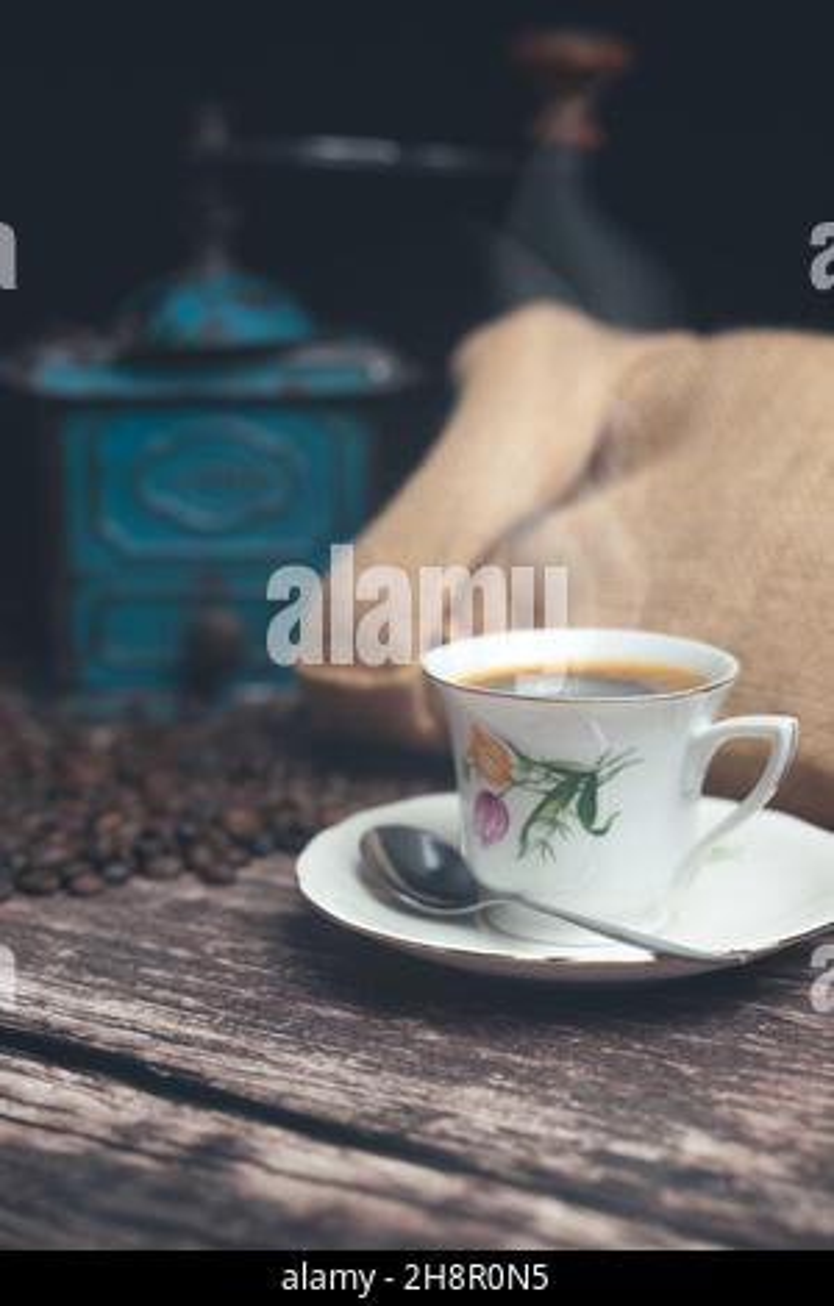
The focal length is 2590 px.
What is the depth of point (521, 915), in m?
0.662
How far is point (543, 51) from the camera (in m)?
0.968
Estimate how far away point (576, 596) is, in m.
0.813
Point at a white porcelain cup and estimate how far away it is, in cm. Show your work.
Position in the image: (593, 773)
Endpoints: (457, 771), (782, 773)
Apparent span = sqrt((782 - 457)^2 + (773 - 771)^2) = 325 px
Actual span: about 8.3 cm
Depth = focal length * actual span / apparent span = 2590 * 8.3 / 325 = 66.1 cm
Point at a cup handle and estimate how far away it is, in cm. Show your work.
Position in the image: (760, 790)
Endpoints: (679, 887), (768, 718)
Apparent span = sqrt((768 - 679)^2 + (887 - 718)^2) = 191 px
Actual span: about 4.8 cm
Depth = focal length * actual span / apparent span = 2590 * 4.8 / 191 = 65.1 cm
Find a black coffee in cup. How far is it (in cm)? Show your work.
Position in the image: (585, 679)
Endpoints: (460, 679), (704, 679)
Apparent span = 704 - 460 = 244 px
Actual span: about 6.6 cm
Depth = focal length * actual span / apparent span = 2590 * 6.6 / 244 = 70.1 cm
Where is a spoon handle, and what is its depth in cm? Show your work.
Position in the image: (621, 932)
Endpoints: (479, 904), (743, 960)
Apparent span = sqrt((743 - 479)^2 + (960 - 904)^2) = 270 px
Actual span: about 6.5 cm
Depth = focal length * actual span / apparent span = 2590 * 6.5 / 270 = 62.4 cm
